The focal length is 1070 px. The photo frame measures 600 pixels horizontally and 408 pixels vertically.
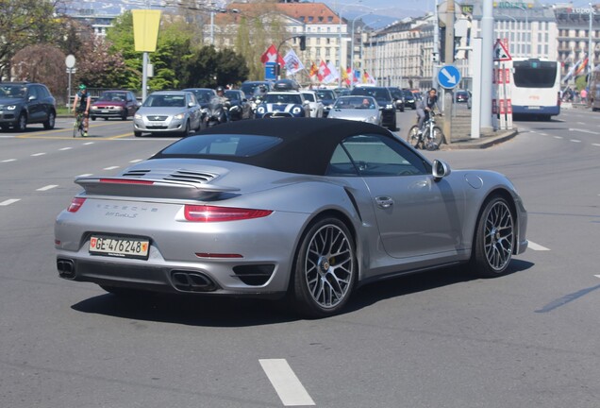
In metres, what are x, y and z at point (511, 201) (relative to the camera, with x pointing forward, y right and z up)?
(9.16, 1.82, 0.02)

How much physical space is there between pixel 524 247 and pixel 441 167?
5.05 ft

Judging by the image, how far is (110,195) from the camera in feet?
23.2

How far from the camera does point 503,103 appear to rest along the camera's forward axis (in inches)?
1583

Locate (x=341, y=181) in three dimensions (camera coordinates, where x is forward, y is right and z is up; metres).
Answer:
(7.52, 0.30, 0.16)

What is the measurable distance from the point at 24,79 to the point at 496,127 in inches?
1375

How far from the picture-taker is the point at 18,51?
6556 cm

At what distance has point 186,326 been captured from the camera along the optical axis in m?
7.00

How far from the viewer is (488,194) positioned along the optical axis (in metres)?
8.85

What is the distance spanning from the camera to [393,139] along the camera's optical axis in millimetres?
8336

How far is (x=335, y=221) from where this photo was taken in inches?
285

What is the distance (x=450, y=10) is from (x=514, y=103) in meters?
25.4

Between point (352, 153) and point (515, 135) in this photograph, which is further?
point (515, 135)

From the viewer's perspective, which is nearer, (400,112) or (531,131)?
(531,131)

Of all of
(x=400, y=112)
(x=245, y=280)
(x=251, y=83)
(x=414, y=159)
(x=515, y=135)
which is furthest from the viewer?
(x=400, y=112)

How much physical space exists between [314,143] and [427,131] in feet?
72.2

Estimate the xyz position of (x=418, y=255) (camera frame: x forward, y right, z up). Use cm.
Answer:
(813, 90, -39)

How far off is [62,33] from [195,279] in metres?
67.0

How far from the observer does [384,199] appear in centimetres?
775

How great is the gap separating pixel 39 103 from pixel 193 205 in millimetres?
32518

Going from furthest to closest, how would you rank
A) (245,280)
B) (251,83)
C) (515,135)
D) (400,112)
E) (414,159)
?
(400,112)
(251,83)
(515,135)
(414,159)
(245,280)

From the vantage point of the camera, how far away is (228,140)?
7.79 meters

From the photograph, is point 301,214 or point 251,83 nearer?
point 301,214
